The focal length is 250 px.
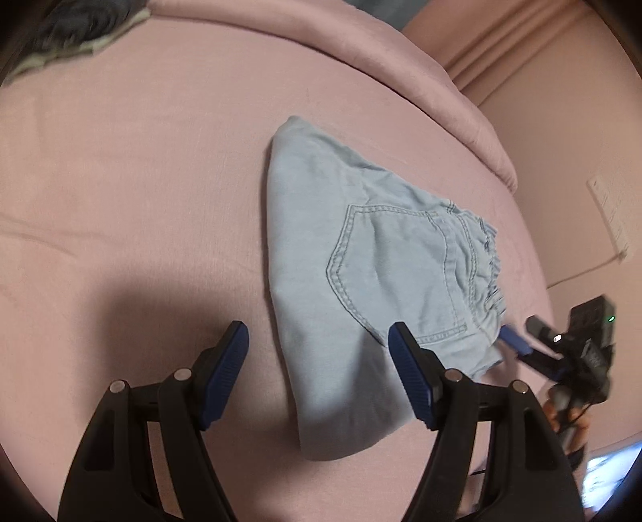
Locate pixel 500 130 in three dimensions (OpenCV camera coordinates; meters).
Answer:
(0.959, -0.708, 0.903)

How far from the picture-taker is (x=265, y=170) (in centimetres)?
15.9

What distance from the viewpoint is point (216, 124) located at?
5.87 inches

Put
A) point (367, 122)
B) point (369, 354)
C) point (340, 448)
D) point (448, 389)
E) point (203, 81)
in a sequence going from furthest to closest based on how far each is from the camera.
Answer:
point (367, 122) → point (203, 81) → point (369, 354) → point (340, 448) → point (448, 389)

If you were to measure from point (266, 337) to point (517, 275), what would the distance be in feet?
1.483

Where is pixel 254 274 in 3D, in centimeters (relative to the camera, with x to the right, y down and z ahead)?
(-3.6, 0.6, 13.1)

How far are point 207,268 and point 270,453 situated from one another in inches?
3.96

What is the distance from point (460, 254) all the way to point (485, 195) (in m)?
0.315

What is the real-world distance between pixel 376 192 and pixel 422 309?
94mm

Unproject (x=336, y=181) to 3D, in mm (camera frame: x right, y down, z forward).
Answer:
(11, -57, 165)

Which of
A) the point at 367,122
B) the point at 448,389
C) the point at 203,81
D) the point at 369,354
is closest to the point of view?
the point at 448,389

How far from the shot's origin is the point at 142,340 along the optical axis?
87mm

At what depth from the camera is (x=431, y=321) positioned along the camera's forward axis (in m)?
0.160

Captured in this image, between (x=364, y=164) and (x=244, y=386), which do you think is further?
(x=364, y=164)

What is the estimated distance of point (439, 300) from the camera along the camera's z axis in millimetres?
175

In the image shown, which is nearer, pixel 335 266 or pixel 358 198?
pixel 335 266

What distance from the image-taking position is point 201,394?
0.062m

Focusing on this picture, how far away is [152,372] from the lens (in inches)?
3.33

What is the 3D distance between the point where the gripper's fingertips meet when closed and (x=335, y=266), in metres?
0.034

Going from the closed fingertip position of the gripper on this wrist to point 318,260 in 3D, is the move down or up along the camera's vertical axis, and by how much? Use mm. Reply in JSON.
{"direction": "up", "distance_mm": 36}

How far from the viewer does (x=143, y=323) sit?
0.090 metres

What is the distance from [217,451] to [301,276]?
0.326 feet

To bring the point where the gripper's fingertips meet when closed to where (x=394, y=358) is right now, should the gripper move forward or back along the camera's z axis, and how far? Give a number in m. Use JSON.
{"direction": "back", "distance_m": 0.028}

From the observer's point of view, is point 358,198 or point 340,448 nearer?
point 340,448

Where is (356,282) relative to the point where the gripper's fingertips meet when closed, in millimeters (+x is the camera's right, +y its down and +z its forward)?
(20, -24, 9)

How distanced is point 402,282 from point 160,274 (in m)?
0.146

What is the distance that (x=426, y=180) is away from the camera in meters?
0.268
